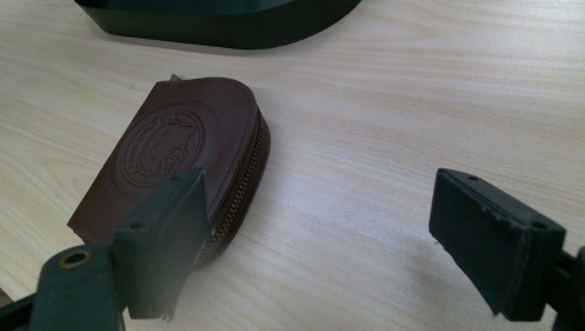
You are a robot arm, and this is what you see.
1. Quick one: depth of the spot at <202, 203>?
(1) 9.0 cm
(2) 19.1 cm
1
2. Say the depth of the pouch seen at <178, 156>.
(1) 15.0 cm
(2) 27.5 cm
1
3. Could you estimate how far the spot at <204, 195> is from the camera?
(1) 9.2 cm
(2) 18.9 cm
1
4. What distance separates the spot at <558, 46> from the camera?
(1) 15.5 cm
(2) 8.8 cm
1
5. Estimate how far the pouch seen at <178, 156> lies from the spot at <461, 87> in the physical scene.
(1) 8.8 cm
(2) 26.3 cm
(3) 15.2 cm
3
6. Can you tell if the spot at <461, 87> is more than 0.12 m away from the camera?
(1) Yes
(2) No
1
